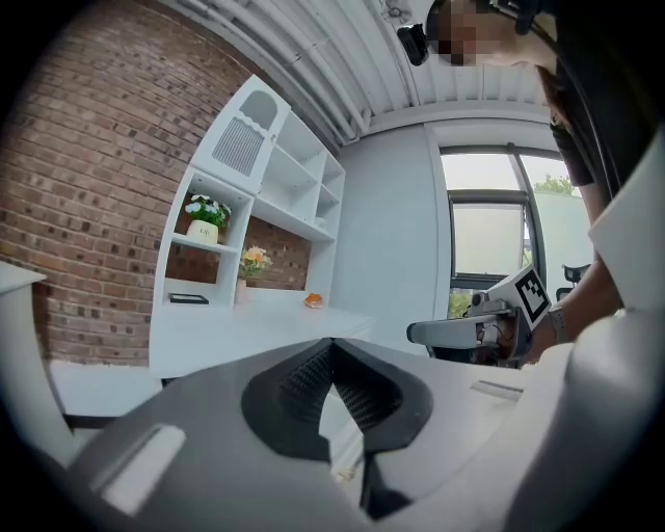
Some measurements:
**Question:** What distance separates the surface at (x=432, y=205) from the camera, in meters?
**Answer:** 1.187 m.

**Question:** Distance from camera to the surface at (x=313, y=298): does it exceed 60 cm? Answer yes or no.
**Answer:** Yes.

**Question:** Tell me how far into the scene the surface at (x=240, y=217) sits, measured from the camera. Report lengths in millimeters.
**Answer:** 645 mm.

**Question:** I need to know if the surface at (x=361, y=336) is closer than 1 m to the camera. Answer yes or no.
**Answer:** Yes.

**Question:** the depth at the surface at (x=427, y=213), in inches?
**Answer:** 47.2 in.

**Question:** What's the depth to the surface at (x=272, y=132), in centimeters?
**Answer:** 64.1 cm.

